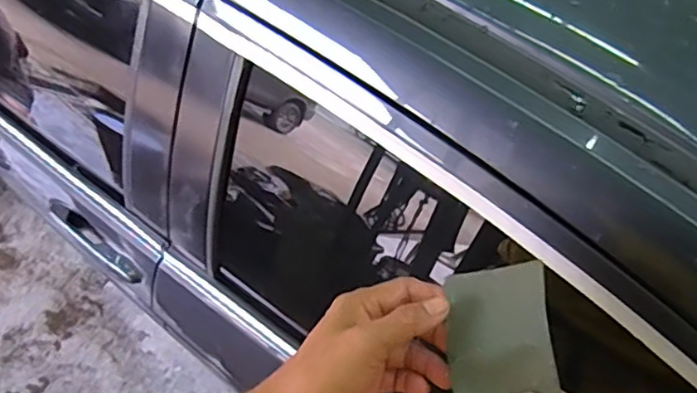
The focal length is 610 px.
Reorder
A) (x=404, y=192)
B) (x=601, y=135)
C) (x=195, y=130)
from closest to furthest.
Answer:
1. (x=601, y=135)
2. (x=195, y=130)
3. (x=404, y=192)

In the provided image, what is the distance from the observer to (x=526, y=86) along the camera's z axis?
1.698 ft

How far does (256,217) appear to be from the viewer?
206.7 centimetres

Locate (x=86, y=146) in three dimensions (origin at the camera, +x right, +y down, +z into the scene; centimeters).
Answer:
(-112.2, -21.4, 273.4)

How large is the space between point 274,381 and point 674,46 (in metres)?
0.42

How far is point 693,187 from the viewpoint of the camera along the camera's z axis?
46.3 cm

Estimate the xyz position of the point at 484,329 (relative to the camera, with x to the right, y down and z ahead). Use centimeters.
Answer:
(8.9, 8.7, 39.5)

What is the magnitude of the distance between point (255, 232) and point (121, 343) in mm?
532

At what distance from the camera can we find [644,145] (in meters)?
0.48

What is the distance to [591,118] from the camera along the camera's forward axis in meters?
0.49

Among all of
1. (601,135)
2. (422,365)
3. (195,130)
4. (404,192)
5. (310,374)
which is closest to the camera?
(310,374)

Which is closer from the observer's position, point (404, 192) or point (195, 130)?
point (195, 130)

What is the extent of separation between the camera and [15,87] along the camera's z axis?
218.3cm

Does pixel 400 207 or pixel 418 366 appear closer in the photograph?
pixel 418 366

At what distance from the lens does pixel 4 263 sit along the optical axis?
2.14 metres

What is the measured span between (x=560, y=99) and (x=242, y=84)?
0.34 metres

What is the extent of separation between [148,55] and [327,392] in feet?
1.75

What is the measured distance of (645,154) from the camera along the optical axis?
1.577ft

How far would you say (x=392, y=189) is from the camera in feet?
6.19

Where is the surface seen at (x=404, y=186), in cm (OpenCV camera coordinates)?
(17.2, -3.1, 187.6)

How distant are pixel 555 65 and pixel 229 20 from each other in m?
0.34

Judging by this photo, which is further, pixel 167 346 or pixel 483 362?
pixel 167 346

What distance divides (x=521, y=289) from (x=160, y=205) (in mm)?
661
